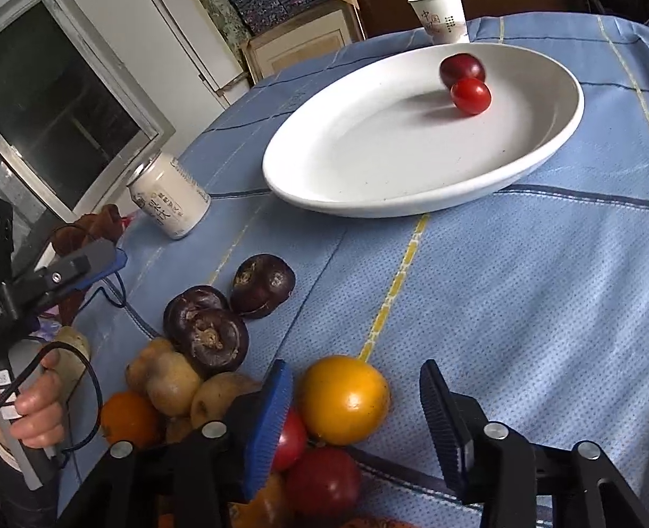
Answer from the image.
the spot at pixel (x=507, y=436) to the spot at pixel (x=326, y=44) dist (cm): 147.4
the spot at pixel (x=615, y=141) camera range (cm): 14.6
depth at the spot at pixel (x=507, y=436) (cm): 6.6
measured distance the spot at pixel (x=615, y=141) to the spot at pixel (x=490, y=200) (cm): 11.6
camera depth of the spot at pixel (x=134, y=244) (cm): 43.0
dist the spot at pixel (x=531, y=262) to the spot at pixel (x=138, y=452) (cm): 17.5
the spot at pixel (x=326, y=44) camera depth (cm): 116.9
